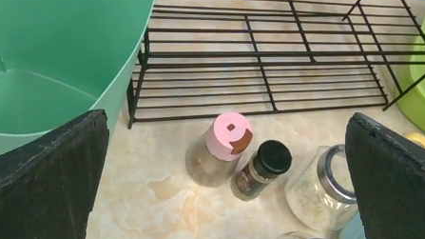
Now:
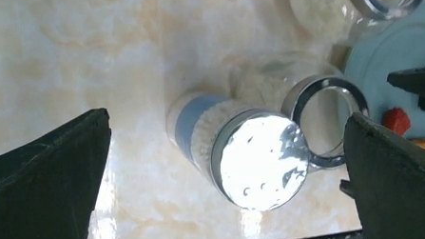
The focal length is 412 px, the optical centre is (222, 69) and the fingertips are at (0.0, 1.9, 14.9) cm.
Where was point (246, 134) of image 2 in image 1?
out of view
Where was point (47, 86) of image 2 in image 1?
out of view
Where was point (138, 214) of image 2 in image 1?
out of view
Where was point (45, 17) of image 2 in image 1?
[117, 211]
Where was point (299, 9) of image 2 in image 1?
[295, 207]
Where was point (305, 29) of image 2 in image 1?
[302, 222]
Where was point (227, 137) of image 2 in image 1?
out of view
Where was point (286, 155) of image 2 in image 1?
out of view
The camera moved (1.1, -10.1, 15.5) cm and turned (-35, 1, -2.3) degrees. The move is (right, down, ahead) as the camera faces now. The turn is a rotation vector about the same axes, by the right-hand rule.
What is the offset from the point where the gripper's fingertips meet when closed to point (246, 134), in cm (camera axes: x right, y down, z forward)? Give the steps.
Same point in image 1: out of view, so can't triangulate
Estimated depth ≈ 22.6 cm
Right of the camera = (x - centre x) × depth / focal length = (246 - 222) × 22.6 / 412 = 1.3 cm
Down from the camera = (y - centre y) × depth / focal length = (134 - 69) × 22.6 / 412 = 3.6 cm
Offset = (right, down, depth) - fingertips = (1.3, 3.6, 22.6) - (0.0, 1.9, 14.9) = (1.3, 1.7, 7.7) cm
Between the fingers? no
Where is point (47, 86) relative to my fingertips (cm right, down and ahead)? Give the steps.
Same point in image 1: out of view, so can't triangulate
Estimated depth ≈ 33.2 cm
Right of the camera = (x - centre x) × depth / focal length = (47 - 222) × 33.2 / 412 = -14.1 cm
Down from the camera = (y - centre y) × depth / focal length = (86 - 69) × 33.2 / 412 = 1.4 cm
Offset = (right, down, depth) - fingertips = (-14.1, 1.4, 33.2) - (0.0, 1.9, 14.9) = (-14.1, -0.5, 18.3) cm
Between the fingers? no
